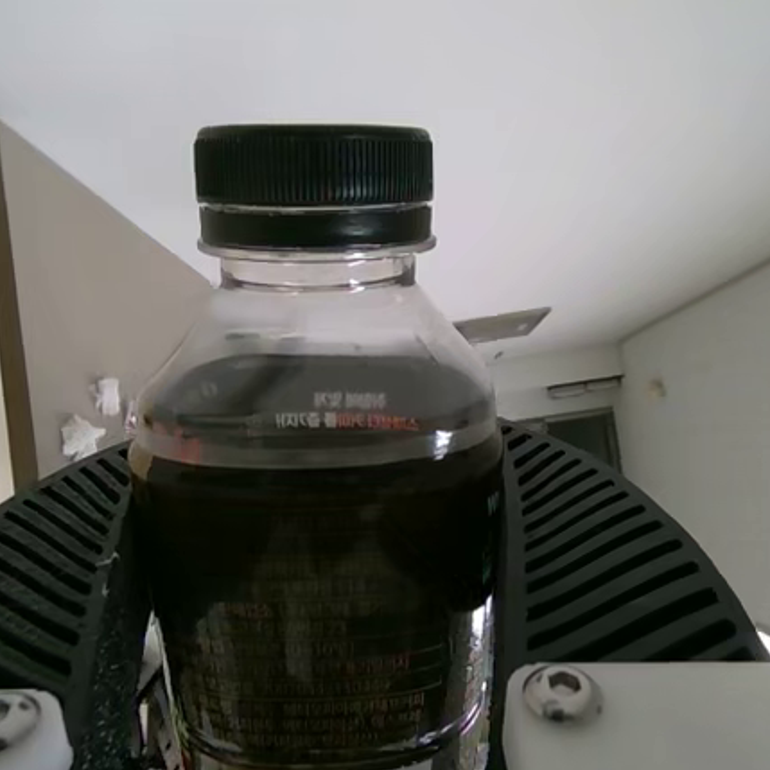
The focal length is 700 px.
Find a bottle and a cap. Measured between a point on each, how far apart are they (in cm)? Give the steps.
Bottle: at (316, 449), depth ≈ 9.5 cm
Cap: at (280, 187), depth ≈ 9.8 cm
Offset across the image ≈ 3.7 cm
Depth offset = 9.8 − 9.5 = 0.3 cm
Straight-line distance = √(offset across the image² + depth offset²) = √(3.7² + 0.3²) = 3.7 cm
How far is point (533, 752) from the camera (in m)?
0.06
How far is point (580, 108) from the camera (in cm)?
95.8
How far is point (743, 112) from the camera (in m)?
1.06
